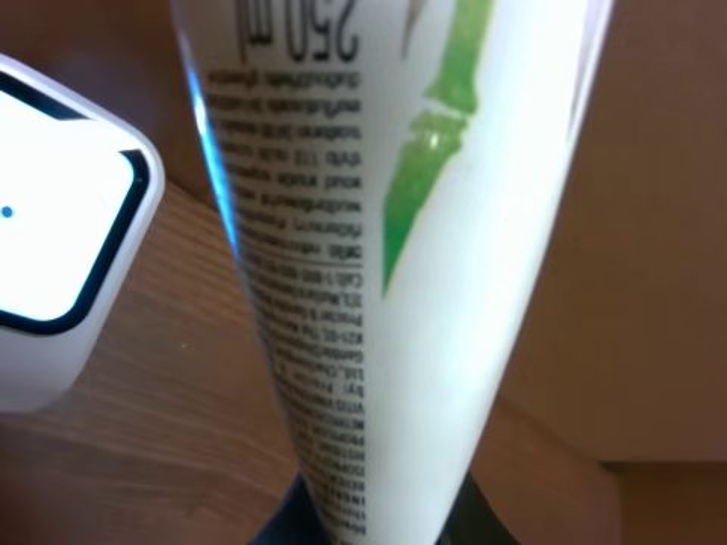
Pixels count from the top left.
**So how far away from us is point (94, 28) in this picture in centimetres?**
approx. 24.0 centimeters

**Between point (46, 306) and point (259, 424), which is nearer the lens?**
point (46, 306)

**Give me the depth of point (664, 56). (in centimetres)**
approx. 19.8 centimeters

